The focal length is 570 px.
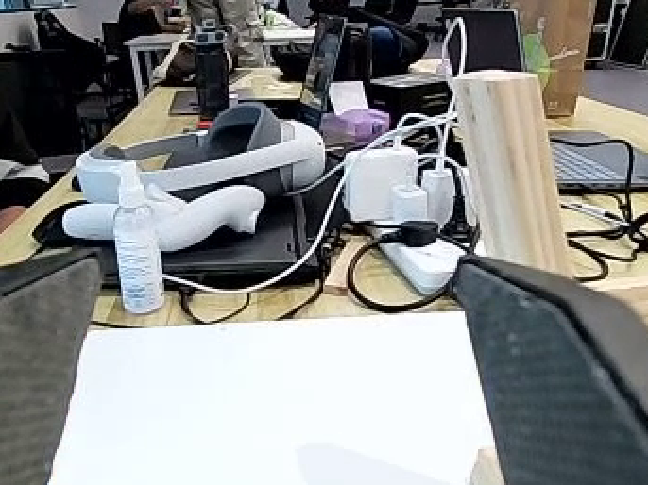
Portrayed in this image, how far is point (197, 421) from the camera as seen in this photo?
38.5 cm

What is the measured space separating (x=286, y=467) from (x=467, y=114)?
0.234 meters

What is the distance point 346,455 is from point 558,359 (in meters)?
0.310

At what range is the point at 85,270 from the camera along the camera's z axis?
9.2 centimetres

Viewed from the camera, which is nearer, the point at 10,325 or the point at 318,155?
the point at 10,325

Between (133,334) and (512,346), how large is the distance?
1.507ft

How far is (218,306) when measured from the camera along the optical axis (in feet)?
1.776

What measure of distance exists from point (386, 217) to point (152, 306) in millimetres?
271

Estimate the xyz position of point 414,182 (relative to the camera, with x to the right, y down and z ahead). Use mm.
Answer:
(96, -65, 623)

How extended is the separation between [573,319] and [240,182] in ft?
2.030

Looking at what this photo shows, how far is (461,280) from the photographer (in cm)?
9.8

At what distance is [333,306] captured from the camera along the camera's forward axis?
54.6 cm

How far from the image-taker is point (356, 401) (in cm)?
40.6

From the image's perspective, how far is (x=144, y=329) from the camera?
0.497 metres

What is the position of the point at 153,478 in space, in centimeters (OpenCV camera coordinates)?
(-10.3, 14.3, 33.6)

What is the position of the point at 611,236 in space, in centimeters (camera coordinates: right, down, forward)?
(32.4, -0.6, 67.8)

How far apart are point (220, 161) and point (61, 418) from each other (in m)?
0.578

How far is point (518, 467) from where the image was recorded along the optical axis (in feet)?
0.263

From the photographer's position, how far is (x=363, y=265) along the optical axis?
24.66 inches
